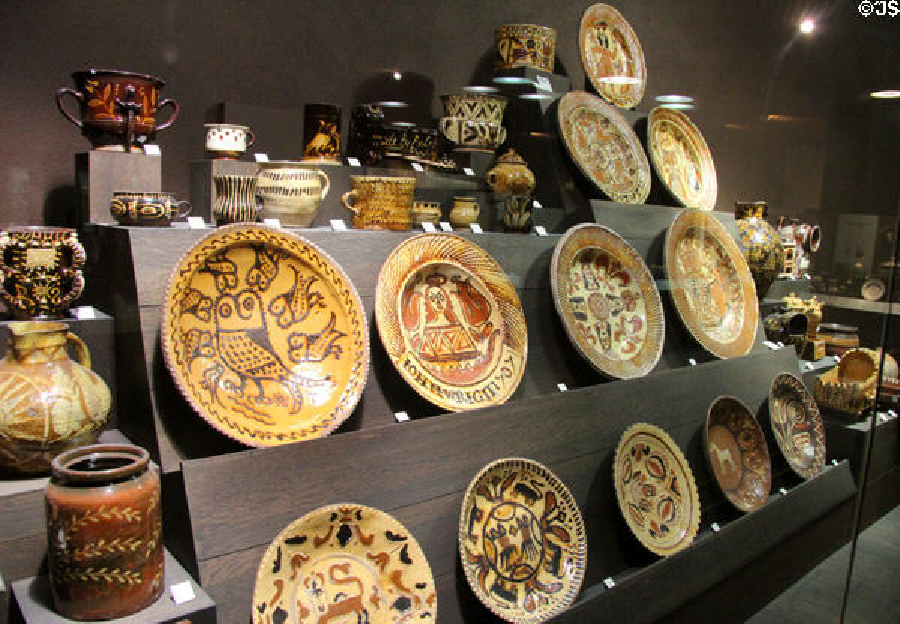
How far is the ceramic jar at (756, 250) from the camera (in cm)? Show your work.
Edges: (736, 203), (765, 295)
True size ≈ 39.1 cm
Size in the image = sqrt((765 - 736)^2 + (295 - 203)^2) = 96 px
Focal length ≈ 780 px
Depth = focal length * true size / size in the image = 780 * 39.1 / 96 = 317.7 cm
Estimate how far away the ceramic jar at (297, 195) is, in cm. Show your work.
Edges: (255, 189), (330, 189)
True size ≈ 17.8 cm
Size in the image = 330 - 255 = 75 px
Depth = focal length * true size / size in the image = 780 * 17.8 / 75 = 185.1 cm
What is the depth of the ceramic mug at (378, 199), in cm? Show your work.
Edges: (341, 201), (414, 201)
True size ≈ 19.3 cm
Size in the image = 414 - 341 = 73 px
Depth = focal length * true size / size in the image = 780 * 19.3 / 73 = 206.2 cm
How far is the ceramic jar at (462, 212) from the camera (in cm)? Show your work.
Edges: (464, 196), (464, 229)
True size ≈ 9.8 cm
Size in the image = 229 - 196 = 33 px
Depth = focal length * true size / size in the image = 780 * 9.8 / 33 = 231.6 cm
